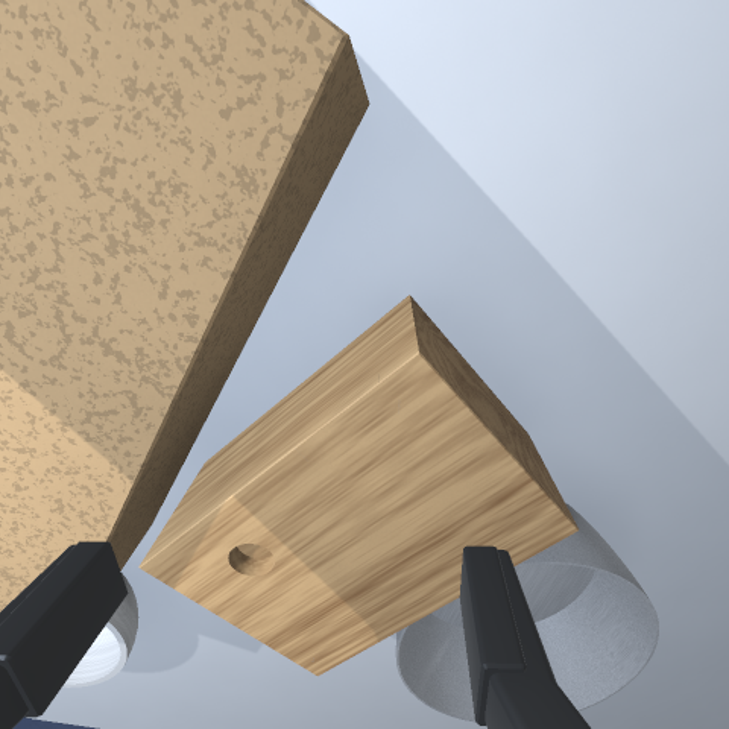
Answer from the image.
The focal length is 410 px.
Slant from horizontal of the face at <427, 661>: 83 deg
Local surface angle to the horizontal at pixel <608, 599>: 79 deg
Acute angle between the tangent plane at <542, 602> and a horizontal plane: 0 deg
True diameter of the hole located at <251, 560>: 0.019 m
